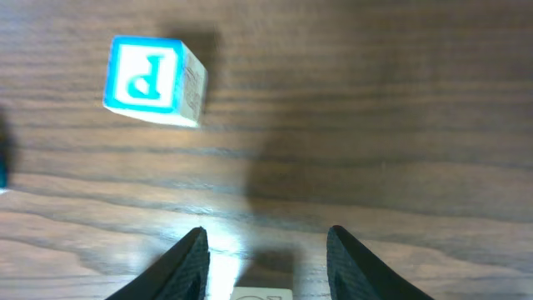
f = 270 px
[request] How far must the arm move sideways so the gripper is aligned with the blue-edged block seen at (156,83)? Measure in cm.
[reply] 4.2 cm left
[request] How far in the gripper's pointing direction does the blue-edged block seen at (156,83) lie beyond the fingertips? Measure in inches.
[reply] 1.3 in
